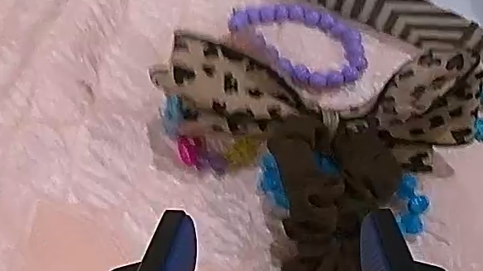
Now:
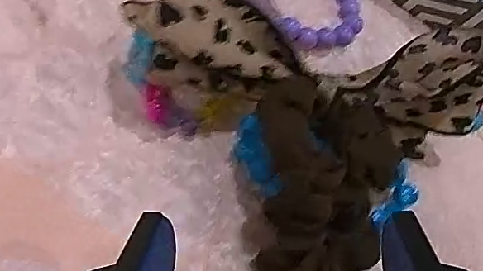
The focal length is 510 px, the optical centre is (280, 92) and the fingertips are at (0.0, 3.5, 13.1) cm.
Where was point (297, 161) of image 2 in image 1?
[302, 181]
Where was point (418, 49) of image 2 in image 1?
[408, 75]
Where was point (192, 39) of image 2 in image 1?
[206, 92]
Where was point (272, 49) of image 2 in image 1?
[277, 92]
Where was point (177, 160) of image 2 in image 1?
[211, 196]
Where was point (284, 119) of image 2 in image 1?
[289, 149]
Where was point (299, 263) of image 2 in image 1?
[317, 269]
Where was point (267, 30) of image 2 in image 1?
[269, 76]
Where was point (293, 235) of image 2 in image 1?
[306, 244]
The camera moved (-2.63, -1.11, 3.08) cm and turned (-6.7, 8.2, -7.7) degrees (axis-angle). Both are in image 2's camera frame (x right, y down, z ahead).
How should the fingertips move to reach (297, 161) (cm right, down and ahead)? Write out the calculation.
Same point in image 1: (302, 181)
Lens distortion: small
Without the rotation = (302, 181) rotated by (6.7, -8.2, 7.7) degrees = (221, 118)
Parallax in x = 221 - 297 = -76 px
Pixels from centre = 221 - 280 = -59 px
Depth = (focal length * move right - pixels from centre * move ahead) / parallax = (510 * (-2.63) - (-59) * 3.08) / (-76) = (-1341.3 - (-181.72)) / (-76) = -1159.58 / (-76) = 15.3 cm
Right of the camera = (x - centre x) * depth / focal length = (297 - 280) * 15.3 / 510 = 0.5 cm
Down from the camera = (y - centre y) * depth / focal length = (161 - 92) * 15.3 / 510 = 2.1 cm
Offset = (right, down, depth) - fingertips = (0.5, 2.1, 15.3) - (0.0, 3.5, 13.1) = (0.5, -1.4, 2.2) cm
If I closed now, would that point be between the fingertips? no
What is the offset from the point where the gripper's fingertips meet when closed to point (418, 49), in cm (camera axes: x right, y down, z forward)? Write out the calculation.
Same point in image 1: (408, 75)
Lens distortion: small
Without the rotation = (408, 75) rotated by (6.7, -8.2, 7.7) degrees = (339, 28)
Parallax in x = 339 - 418 = -79 px
Pixels from centre = 339 - 280 = 59 px
Depth = (focal length * move right - pixels from centre * move ahead) / parallax = (510 * (-2.63) - 59 * 3.08) / (-79) = (-1341.3 - 181.72) / (-79) = -1523.02 / (-79) = 19.3 cm
Right of the camera ≈ 5.4 cm
Down from the camera ≈ -1.7 cm
Offset = (right, down, depth) - fingertips = (5.4, -1.7, 19.3) - (0.0, 3.5, 13.1) = (5.4, -5.2, 6.2) cm
If I closed now, would that point be between the fingertips? no
